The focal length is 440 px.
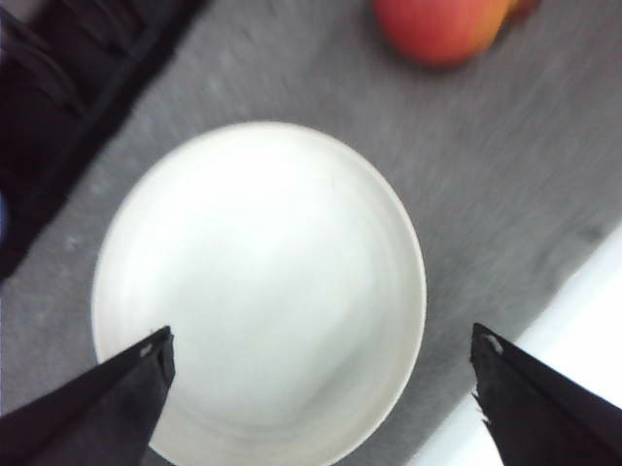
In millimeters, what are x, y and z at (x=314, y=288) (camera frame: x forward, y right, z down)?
(268, -6, 34)

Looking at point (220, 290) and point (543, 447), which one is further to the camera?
point (220, 290)

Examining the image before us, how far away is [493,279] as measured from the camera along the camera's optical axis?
251mm

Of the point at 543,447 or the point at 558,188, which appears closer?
the point at 543,447

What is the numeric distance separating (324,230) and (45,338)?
217mm

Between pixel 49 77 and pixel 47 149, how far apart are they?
0.052 metres

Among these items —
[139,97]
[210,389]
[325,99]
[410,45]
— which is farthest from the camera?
[139,97]

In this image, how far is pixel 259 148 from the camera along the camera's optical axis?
0.908ft

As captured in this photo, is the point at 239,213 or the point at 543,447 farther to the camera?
the point at 239,213

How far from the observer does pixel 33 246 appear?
0.331 m

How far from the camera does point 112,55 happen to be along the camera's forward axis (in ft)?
1.013

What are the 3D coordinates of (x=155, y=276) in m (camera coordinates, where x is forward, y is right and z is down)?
(0.292, -0.111, 0.029)

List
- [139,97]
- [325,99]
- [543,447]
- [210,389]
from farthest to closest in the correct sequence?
[139,97] > [325,99] > [210,389] > [543,447]

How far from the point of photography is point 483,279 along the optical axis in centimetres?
25.2

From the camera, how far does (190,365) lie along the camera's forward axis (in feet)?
0.911

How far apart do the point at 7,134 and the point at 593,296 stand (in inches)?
16.19

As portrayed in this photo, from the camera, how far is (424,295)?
232 mm

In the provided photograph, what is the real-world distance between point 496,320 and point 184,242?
19.9cm

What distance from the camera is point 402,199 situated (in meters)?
0.269

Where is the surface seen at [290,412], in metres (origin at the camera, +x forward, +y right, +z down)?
(0.258, -0.019, 0.105)

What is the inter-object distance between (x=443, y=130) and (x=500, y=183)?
0.046 meters

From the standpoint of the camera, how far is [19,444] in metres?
0.071

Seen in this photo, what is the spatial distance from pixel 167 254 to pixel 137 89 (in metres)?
0.126
